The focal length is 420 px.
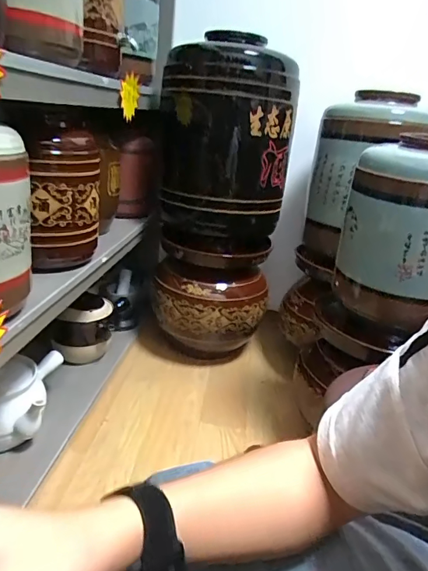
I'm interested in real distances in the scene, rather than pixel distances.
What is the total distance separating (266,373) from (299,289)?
0.283 meters

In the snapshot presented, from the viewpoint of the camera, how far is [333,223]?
1.097 meters

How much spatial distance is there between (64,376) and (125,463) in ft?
1.052

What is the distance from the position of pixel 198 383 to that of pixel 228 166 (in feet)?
2.044

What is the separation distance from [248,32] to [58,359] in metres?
0.913

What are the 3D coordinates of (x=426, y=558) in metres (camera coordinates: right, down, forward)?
(0.173, 0.221, 0.344)

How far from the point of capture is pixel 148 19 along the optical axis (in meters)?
0.957

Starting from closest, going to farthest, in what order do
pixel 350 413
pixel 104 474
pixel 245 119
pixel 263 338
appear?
pixel 350 413, pixel 104 474, pixel 245 119, pixel 263 338

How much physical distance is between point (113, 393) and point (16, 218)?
2.164 feet

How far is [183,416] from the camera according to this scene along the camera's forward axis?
3.608 ft

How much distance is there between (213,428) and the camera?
1.098 meters

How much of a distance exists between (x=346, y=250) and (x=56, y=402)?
0.785m

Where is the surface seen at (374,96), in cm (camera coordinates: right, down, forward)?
(36.4, -42.8, 95.9)

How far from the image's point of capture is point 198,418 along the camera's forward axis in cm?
109.2

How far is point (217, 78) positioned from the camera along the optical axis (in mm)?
980

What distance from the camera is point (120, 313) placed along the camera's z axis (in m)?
1.343

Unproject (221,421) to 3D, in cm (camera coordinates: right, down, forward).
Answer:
(2.0, 35.3, 109.8)

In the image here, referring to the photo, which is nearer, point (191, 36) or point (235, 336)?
point (191, 36)

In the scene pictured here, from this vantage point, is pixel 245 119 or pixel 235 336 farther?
pixel 235 336

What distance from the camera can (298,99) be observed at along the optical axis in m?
1.027

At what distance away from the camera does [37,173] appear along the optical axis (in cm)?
75.5

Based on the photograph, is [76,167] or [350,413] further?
[76,167]

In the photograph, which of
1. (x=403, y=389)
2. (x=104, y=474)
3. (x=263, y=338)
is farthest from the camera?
(x=263, y=338)
